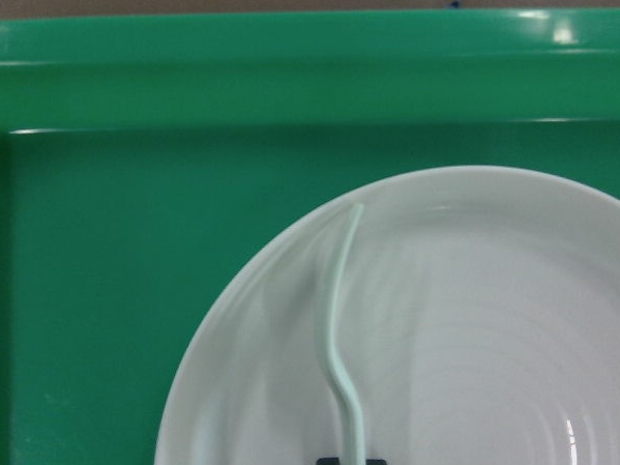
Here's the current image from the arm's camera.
The spot at 251,93 is at a depth of 15 centimetres.
In this image, the depth of the fork at 332,330 is roughly 15 centimetres.
The real-world distance between the plate at 482,320 and the spot at 514,104 is approximately 7 centimetres.
From where the picture was taken, the spot at 566,441 is about 15 centimetres away.
Relative to the camera, the plate at 482,320 sits at a depth of 16 centimetres.
The spot at 375,60 is at a depth of 13 centimetres.
In camera coordinates, the spot at 111,214 has a depth of 16 centimetres.
